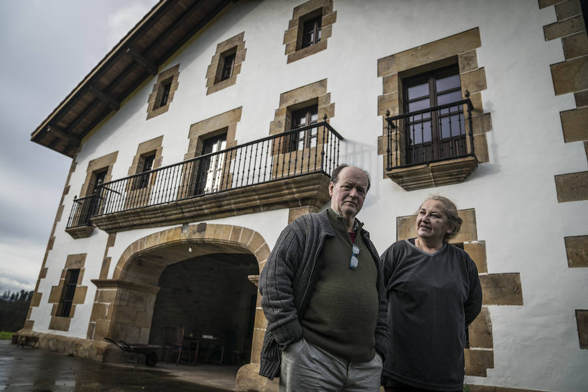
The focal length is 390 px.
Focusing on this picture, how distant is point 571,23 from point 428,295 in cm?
439

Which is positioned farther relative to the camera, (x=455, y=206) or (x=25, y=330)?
(x=25, y=330)

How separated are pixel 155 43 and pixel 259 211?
6.29 m

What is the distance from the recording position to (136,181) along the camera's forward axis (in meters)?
8.90

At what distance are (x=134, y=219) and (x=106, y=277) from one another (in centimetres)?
140

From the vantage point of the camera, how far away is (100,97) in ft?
34.1

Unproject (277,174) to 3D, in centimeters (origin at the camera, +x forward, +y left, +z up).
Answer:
(606, 26, 33)

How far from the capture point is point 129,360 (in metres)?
7.45

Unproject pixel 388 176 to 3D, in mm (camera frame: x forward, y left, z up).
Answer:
(4949, -1190, 243)

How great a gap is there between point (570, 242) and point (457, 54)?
2860 mm

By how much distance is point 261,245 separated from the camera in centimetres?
586

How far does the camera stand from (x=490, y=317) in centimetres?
391

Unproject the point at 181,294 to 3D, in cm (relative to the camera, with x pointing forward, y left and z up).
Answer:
(1009, 288, -254)

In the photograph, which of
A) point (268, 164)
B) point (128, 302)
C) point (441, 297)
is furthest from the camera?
point (128, 302)

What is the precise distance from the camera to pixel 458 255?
2.12 m

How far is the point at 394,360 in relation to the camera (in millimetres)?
1898

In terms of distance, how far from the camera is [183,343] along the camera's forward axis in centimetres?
922

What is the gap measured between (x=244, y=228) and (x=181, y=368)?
11.4 ft

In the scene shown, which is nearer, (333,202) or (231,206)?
(333,202)

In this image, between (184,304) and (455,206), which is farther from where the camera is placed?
(184,304)

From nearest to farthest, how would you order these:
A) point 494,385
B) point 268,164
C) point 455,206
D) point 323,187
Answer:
1. point 455,206
2. point 494,385
3. point 323,187
4. point 268,164

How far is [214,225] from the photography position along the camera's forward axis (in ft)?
21.6

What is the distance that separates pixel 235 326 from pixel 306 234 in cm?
997
